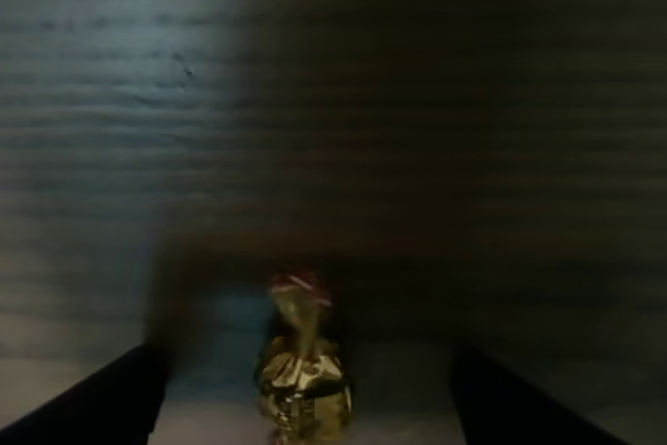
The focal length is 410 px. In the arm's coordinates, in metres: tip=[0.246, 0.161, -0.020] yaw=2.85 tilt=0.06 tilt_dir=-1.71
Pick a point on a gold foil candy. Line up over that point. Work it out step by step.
Gold foil candy: pixel (305, 369)
Where the gripper would land: (313, 348)
Error right in the picture ≈ 0.000 m
Error up in the picture ≈ 0.008 m, ignoring height (the point only appears below the landing spot because of the viewpoint)
Picture right, in the arm's axes = (cos(yaw), sin(yaw)) = (cos(2.85), sin(2.85)) = (-0.958, 0.287)
Picture up, in the arm's axes = (-sin(yaw), cos(yaw)) = (-0.287, -0.958)
Move = error right × picture right + error up × picture up = 0.000 × (-0.958, 0.287) + 0.008 × (-0.287, -0.958) = (-0.002, -0.008) m
New position = tip + move = (0.246, 0.161) + (-0.002, -0.008) = (0.244, 0.153) m
Length of the move = √((-0.002)² + (-0.008)²) = 0.008 m
Lined up before moving (within 0.02 m)? 0.008 < 0.02, so yes
